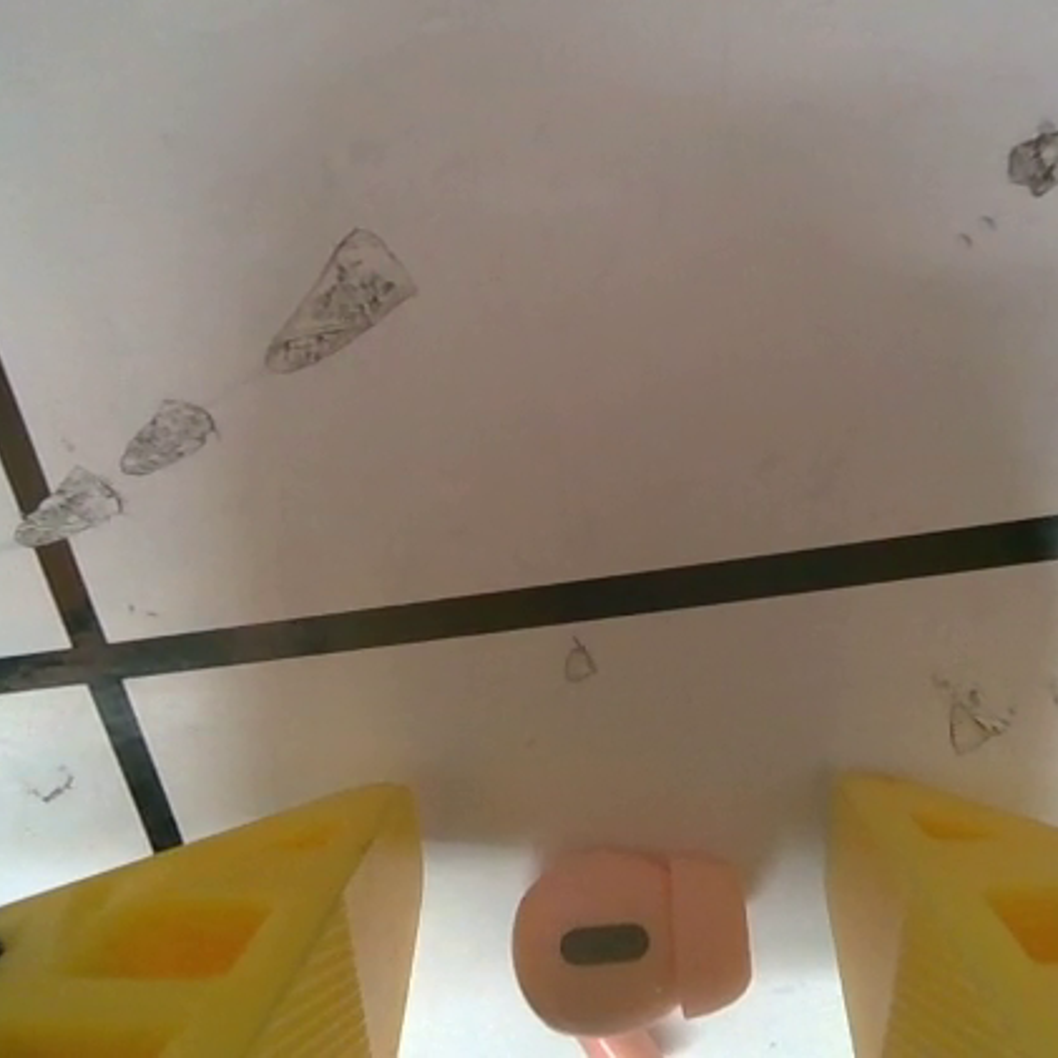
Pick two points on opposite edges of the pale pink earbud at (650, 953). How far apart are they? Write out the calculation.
Actual size ≈ 2.1 cm
Opposite edges: (513, 953), (747, 953)
Apparent size = 747 − 513 = 234 px
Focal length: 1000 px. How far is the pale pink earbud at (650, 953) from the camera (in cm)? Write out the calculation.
Distance = focal length × actual size ÷ apparent size = 1000 × 2.1 ÷ 234 = 9.0 cm
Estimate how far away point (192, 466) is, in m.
0.09
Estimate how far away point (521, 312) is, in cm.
8.1
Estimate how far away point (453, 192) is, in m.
0.08
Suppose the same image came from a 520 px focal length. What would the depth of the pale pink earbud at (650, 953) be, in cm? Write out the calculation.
Distance = focal length × actual size ÷ apparent size = 520 × 2.1 ÷ 234 = 4.7 cm
